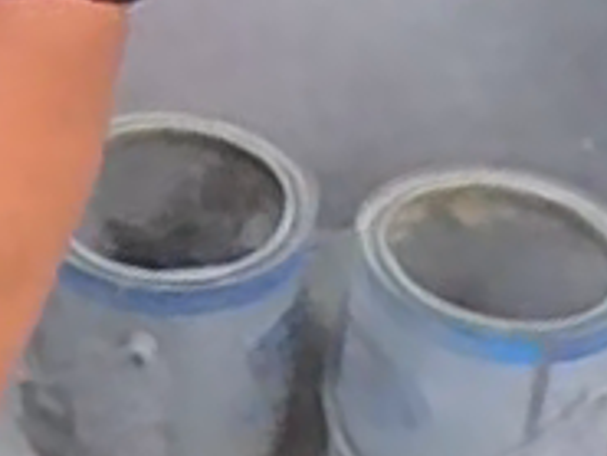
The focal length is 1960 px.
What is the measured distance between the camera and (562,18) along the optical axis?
1.15 meters

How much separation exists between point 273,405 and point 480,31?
0.826ft

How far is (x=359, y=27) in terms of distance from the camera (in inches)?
44.73

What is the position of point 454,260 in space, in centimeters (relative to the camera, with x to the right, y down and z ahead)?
(8.7, 1.9, 113.7)

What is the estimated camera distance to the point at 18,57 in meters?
0.43

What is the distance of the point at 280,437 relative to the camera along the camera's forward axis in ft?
3.67

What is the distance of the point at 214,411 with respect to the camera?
3.450 ft

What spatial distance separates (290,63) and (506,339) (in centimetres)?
24.3

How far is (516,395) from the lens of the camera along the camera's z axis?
0.98m

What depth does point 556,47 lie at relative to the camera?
45.63 inches

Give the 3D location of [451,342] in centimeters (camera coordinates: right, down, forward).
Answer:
(7.4, 5.8, 99.2)

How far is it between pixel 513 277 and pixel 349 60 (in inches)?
6.21

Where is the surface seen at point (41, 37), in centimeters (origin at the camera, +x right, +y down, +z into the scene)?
(-5.9, -4.3, 43.9)

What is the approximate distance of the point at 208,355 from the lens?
101.7 cm

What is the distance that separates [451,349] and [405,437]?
0.06m

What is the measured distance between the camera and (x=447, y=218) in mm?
1113
